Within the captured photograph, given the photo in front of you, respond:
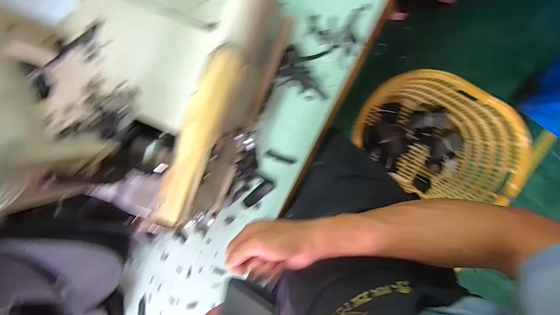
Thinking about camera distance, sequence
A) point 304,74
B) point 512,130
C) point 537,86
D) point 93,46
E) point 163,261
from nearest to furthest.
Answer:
point 93,46
point 304,74
point 163,261
point 512,130
point 537,86

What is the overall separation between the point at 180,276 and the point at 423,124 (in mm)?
1089

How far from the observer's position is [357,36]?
1.375 feet

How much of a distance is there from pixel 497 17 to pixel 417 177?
2.375ft

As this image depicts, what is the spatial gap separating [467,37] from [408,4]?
294 mm

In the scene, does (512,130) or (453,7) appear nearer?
(512,130)

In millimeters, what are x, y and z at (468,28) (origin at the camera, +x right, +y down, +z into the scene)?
(811, -554, 1063)

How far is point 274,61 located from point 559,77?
131.8 cm

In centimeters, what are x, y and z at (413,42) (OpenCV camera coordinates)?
(62.7, -54.1, 116.0)

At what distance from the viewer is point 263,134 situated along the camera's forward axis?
45.0 cm

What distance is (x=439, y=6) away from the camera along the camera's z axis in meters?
1.068

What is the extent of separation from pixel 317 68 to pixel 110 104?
12.54 inches

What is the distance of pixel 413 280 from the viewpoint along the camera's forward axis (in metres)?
0.369

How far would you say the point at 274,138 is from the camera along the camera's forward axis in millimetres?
451

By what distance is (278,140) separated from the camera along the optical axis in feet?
1.480

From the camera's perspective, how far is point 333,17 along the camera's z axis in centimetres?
41.8

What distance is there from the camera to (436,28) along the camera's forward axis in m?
1.111

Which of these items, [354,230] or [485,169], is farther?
[485,169]

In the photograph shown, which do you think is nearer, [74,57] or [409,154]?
[74,57]

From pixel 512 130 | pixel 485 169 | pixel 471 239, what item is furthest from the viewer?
pixel 485 169

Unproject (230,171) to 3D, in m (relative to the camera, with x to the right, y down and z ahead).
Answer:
(-0.090, 0.026, 0.451)

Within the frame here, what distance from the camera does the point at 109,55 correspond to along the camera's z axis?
1.019 feet

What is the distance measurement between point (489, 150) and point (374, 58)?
2.014ft
